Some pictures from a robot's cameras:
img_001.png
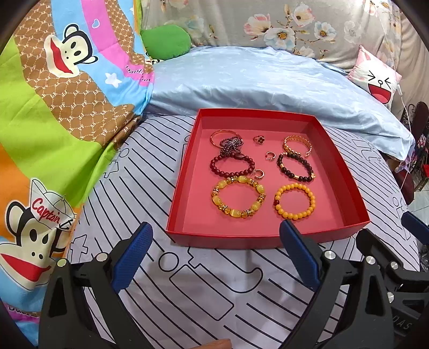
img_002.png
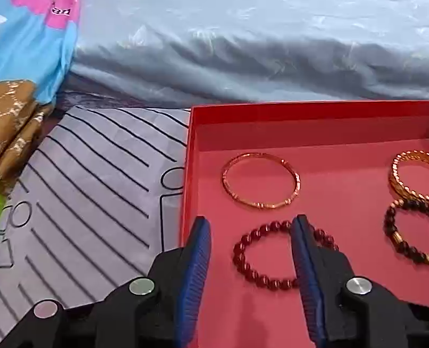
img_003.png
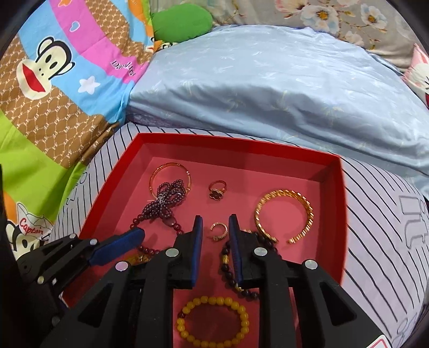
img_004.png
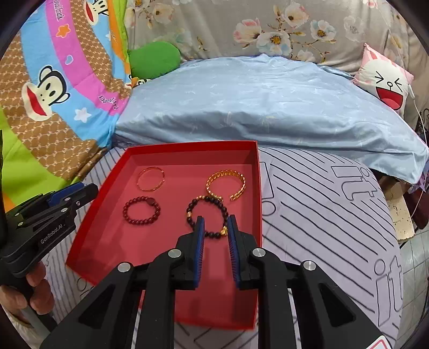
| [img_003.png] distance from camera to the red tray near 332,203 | 12.4 cm. |
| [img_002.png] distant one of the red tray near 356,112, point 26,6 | Point 26,6. |
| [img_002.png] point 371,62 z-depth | 35.5 cm. |
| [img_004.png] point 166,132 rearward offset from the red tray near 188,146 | 15.0 cm. |
